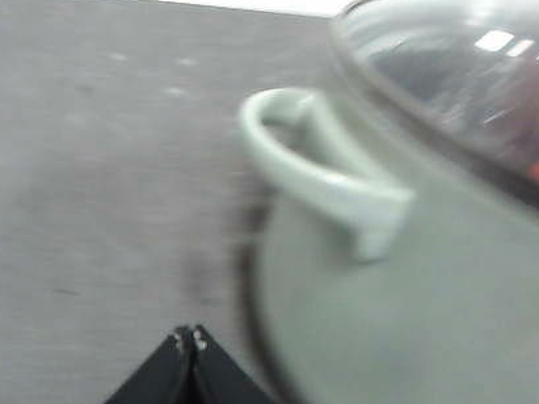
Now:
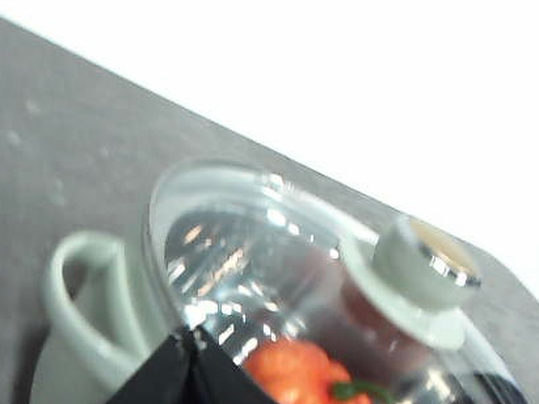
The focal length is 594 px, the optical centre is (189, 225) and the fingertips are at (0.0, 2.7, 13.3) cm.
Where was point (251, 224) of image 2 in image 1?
[462, 59]
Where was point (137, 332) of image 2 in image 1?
[364, 161]
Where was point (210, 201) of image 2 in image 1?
[405, 42]
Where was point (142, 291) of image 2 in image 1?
[358, 121]
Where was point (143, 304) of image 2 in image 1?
[365, 133]
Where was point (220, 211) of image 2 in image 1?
[421, 50]
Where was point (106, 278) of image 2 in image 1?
[310, 126]
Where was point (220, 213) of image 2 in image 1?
[421, 52]
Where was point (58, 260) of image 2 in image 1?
[250, 112]
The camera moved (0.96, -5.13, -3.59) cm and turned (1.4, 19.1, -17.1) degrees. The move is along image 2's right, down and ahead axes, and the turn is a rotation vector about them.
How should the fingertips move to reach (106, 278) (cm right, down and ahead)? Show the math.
Match in image 1: (310, 126)
Lens distortion: small
Corrected for the turn = (310, 126) rotated by (-1.4, -19.1, 17.1) degrees = (134, 152)
Parallax in y = 152 - 278 = -126 px
Pixels from centre = 152 - 225 = -73 px
Depth = (focal length * move down - pixels from centre * move ahead) / parallax = (594 * (-5.13) - (-73) * (-3.59)) / (-126) = (-3047.22 - 262.07) / (-126) = -3309.29 / (-126) = 26.3 cm
Right of the camera = (x - centre x) * depth / focal length = (106 - 189) * 26.3 / 594 = -3.7 cm
Down from the camera = (y - centre y) * depth / focal length = (278 - 225) * 26.3 / 594 = 2.3 cm
Offset = (right, down, depth) - fingertips = (-3.7, 2.3, 26.3) - (0.0, 2.7, 13.3) = (-3.7, -0.4, 13.0) cm
Would the fingertips close on that exact spot? no
